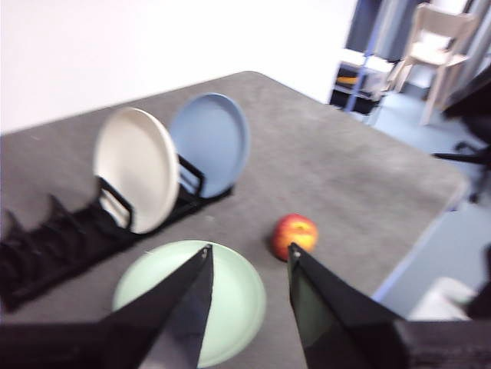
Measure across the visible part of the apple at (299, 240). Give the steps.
Actual size ≈ 6.8 cm
Opposite edges: (275, 230), (314, 246)
Apparent size = sqrt((314 - 275)^2 + (246 - 230)^2) = 42 px
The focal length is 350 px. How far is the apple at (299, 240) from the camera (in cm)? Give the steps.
Depth = focal length * actual size / apparent size = 350 * 6.8 / 42 = 56.7 cm
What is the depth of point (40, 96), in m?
0.77
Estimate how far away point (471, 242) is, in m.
1.85
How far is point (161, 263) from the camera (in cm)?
53.8
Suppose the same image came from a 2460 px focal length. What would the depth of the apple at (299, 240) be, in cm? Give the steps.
Depth = focal length * actual size / apparent size = 2460 * 6.8 / 42 = 398.3 cm
